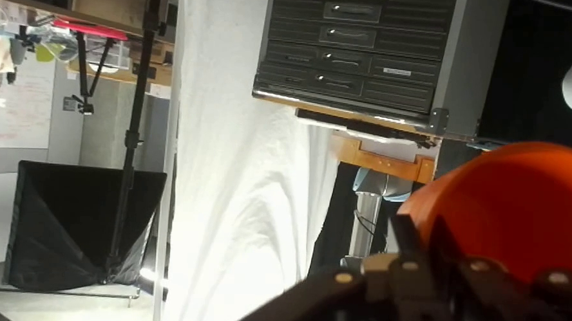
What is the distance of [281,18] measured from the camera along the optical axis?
1.713 meters

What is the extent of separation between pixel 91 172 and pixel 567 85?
130.2cm

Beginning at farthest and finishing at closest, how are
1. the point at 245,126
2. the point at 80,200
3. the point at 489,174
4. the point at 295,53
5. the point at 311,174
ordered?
the point at 311,174
the point at 245,126
the point at 295,53
the point at 80,200
the point at 489,174

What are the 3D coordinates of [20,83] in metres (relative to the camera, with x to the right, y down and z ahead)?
(-2.720, -0.786, 5.199)

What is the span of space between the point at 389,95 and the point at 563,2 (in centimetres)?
129.7

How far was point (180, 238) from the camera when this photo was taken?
2154mm

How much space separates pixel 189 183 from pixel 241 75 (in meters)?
0.535

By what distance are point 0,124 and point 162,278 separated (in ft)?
12.967

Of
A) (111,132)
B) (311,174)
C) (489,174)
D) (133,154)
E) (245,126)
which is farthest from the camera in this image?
(111,132)

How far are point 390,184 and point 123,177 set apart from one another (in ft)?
3.769

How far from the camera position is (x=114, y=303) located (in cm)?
438.8

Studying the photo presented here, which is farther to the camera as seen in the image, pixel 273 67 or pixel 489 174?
pixel 273 67

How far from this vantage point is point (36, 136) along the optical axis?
212.91 inches

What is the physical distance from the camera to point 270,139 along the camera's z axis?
2.437 meters

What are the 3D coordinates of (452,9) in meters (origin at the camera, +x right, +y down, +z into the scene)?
(0.476, -0.432, 1.339)

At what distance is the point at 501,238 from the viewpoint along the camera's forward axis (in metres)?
0.209

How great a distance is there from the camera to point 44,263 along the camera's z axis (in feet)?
4.570

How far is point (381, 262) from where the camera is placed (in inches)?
5.30

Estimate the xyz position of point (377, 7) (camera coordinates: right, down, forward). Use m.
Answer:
(0.286, -0.477, 1.482)

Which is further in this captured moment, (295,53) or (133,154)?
(295,53)

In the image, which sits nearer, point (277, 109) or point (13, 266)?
point (13, 266)

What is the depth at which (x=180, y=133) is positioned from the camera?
203.4cm

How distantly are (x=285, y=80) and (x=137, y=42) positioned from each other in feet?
4.428
